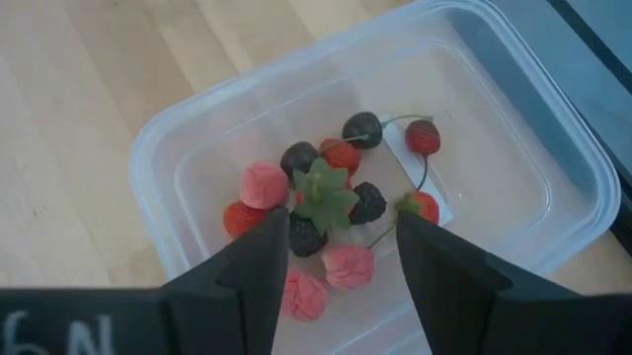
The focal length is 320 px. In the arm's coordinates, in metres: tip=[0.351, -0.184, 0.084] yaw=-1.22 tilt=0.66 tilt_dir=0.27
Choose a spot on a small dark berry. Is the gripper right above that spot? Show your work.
Small dark berry: at (308, 242)
Spot straight below the gripper: (326, 248)
Offset right in the picture ≈ -0.011 m
Offset up in the picture ≈ 0.003 m
Picture right, in the arm's axes = (cos(yaw), sin(yaw)) = (cos(-1.22), sin(-1.22)) = (0.344, -0.939)
Picture up, in the arm's axes = (-sin(yaw), cos(yaw)) = (0.939, 0.344)
Move = offset right × picture right + offset up × picture up = -0.011 × (0.344, -0.939) + 0.003 × (0.939, 0.344) = (-0.001, 0.011) m
Target = tip + move = (0.351, -0.184) + (-0.001, 0.011) = (0.350, -0.173) m
Distance to move = √((-0.001)² + 0.011²) = 0.011 m
Lined up (within 0.02 m)? 0.011 < 0.02, so yes
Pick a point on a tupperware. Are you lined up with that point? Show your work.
Tupperware: at (437, 60)
Spot straight below the gripper: (326, 248)
Offset right in the picture ≈ 0.081 m
Offset up in the picture ≈ 0.133 m
Picture right, in the arm's axes = (cos(yaw), sin(yaw)) = (cos(-1.22), sin(-1.22)) = (0.344, -0.939)
Picture up, in the arm's axes = (-sin(yaw), cos(yaw)) = (0.939, 0.344)
Move = offset right × picture right + offset up × picture up = 0.081 × (0.344, -0.939) + 0.133 × (0.939, 0.344) = (0.153, -0.030) m
Target = tip + move = (0.351, -0.184) + (0.153, -0.030) = (0.504, -0.214) m
Distance to move = √(0.153² + (-0.030)²) = 0.156 m
Lined up (within 0.02 m)? 0.156 ≥ 0.02, so no
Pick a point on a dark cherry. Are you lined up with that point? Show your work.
Dark cherry: at (362, 124)
Spot straight below the gripper: (326, 248)
Offset right in the picture ≈ 0.021 m
Offset up in the picture ≈ 0.072 m
Picture right, in the arm's axes = (cos(yaw), sin(yaw)) = (cos(-1.22), sin(-1.22)) = (0.344, -0.939)
Picture up, in the arm's axes = (-sin(yaw), cos(yaw)) = (0.939, 0.344)
Move = offset right × picture right + offset up × picture up = 0.021 × (0.344, -0.939) + 0.072 × (0.939, 0.344) = (0.075, 0.005) m
Target = tip + move = (0.351, -0.184) + (0.075, 0.005) = (0.426, -0.179) m
Distance to move = √(0.075² + 0.005²) = 0.075 m
Lined up (within 0.02 m)? 0.075 ≥ 0.02, so no
